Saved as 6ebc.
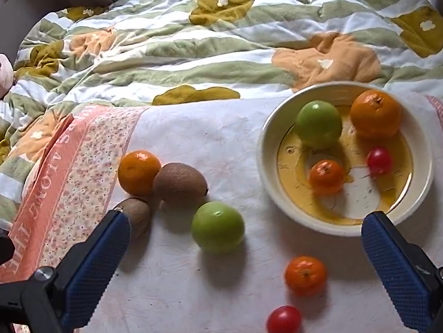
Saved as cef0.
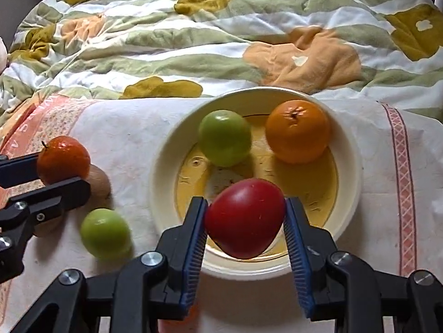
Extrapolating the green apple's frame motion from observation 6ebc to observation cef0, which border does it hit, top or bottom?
Top
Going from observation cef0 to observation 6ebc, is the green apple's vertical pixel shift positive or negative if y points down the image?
Positive
